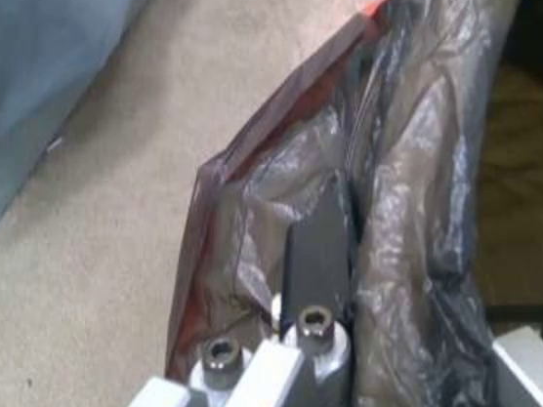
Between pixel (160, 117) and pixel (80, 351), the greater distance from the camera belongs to pixel (160, 117).
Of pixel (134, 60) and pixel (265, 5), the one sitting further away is pixel (265, 5).
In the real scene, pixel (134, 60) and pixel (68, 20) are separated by 26.4 centimeters, point to point.
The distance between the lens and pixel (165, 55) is 73.8 centimeters.
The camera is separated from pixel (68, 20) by 46.3 centimeters.
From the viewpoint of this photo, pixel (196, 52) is 75.1 centimeters away.
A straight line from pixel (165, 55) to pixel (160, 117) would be 10.6 centimeters long.
